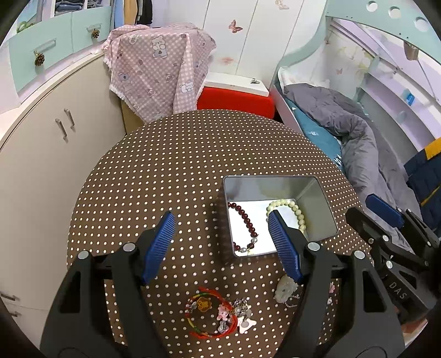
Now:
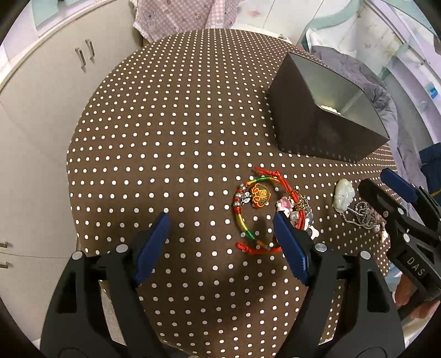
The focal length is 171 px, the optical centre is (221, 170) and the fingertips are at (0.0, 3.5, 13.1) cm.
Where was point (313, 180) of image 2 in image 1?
[254, 283]
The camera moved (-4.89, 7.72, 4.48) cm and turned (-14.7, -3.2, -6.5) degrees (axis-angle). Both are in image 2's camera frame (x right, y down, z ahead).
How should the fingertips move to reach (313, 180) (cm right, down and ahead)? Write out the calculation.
Match in image 1: (254, 283)
Lens distortion: too large to triangulate
Estimated depth ~ 13.6 cm
Right of the camera ~ 8.3 cm
Down from the camera ~ 0.9 cm
From the fingertips = (right, down, depth) - fingertips = (8.3, 0.9, 13.6) - (0.0, 3.5, 13.1) = (8.3, -2.6, 0.5) cm
Between the fingers? no
